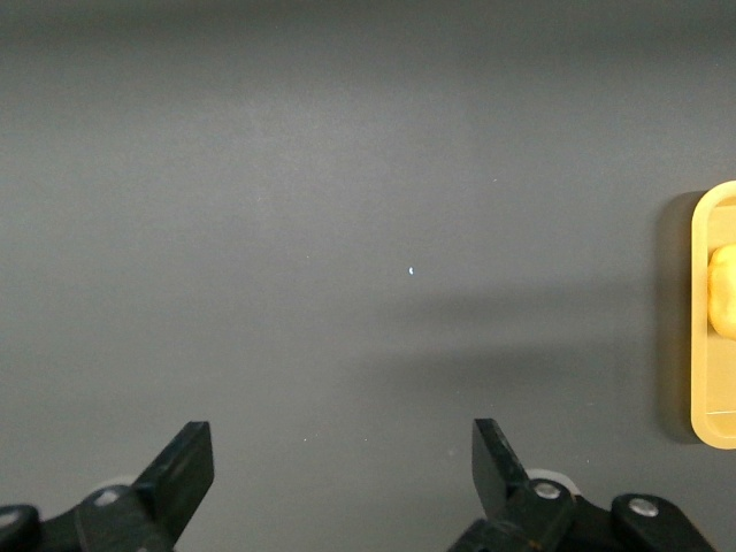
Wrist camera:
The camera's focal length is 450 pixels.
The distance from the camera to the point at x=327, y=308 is 0.46 m.
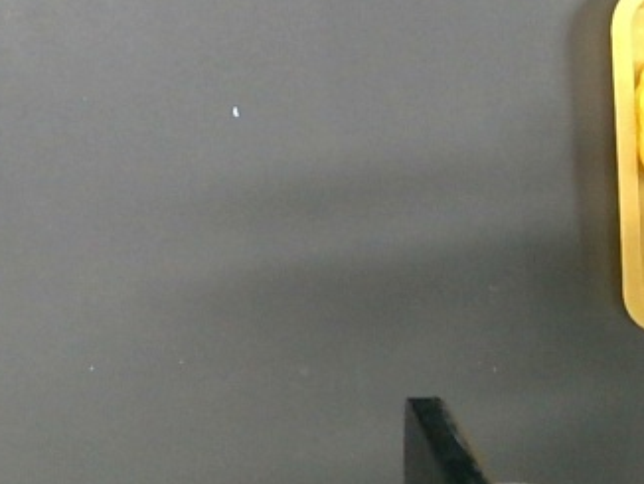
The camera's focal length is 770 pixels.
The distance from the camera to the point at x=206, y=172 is 0.54 m.
